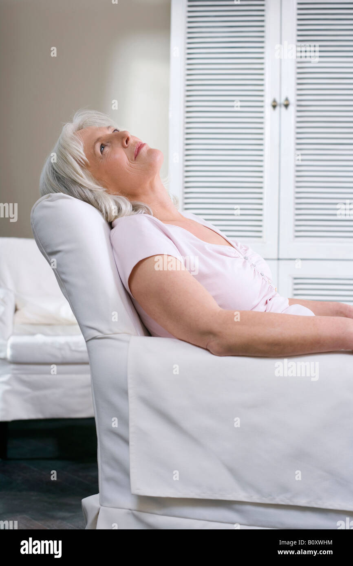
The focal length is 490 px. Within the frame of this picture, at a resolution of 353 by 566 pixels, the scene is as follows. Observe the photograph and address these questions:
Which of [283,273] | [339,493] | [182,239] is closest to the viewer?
[339,493]

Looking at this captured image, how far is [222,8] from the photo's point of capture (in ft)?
9.75

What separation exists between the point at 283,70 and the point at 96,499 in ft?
8.95

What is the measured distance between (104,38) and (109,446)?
3.13 meters

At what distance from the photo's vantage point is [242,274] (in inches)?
44.9

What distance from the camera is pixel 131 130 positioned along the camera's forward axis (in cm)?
333

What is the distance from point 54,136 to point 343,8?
198 cm

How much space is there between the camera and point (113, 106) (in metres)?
3.26

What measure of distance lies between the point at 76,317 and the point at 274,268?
85.1 inches

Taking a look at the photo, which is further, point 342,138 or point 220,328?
point 342,138

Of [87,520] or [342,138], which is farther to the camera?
[342,138]

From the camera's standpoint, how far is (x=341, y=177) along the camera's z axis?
2.96m

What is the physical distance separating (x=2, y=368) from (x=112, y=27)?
2444mm

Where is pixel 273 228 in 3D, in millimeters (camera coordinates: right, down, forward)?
(581, -329, 2955)

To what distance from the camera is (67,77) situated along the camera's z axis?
10.9 feet

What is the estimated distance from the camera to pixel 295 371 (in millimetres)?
830

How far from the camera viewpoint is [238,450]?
83 cm

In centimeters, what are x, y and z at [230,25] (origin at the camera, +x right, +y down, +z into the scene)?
(33, -156, 298)

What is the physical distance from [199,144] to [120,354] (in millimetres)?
2363

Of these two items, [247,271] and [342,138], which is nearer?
[247,271]

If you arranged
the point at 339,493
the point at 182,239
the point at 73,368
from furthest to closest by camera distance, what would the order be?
the point at 73,368, the point at 182,239, the point at 339,493

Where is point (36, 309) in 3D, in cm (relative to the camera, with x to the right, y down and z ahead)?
(-67, 13, 237)

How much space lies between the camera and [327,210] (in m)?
2.97
